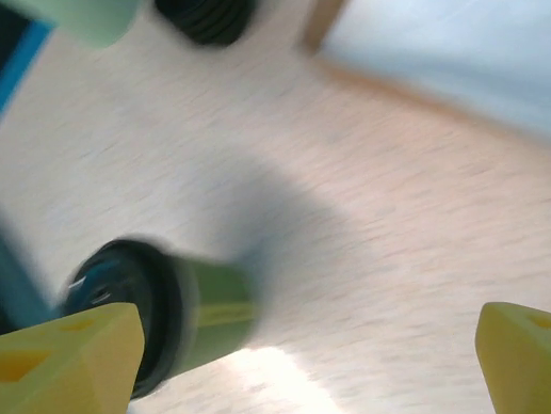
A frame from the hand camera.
> If the end effector travels 200 millimetres straight along where it's pointed, does it stop short of the cup at (195, 303)?
no
> Which way is the cup at (195, 303) from the fingertips, left or right, and how far?
left by 62 millimetres
